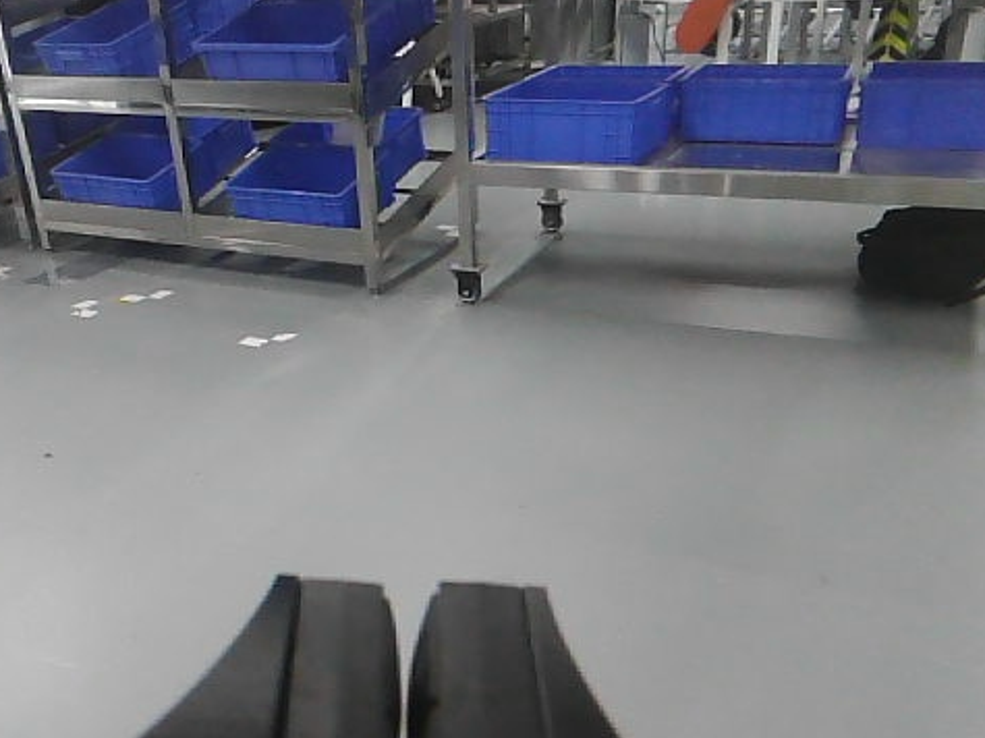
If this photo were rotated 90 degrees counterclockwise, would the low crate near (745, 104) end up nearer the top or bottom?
top
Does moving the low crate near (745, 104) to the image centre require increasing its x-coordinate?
no
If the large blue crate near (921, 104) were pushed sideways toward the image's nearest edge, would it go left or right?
right
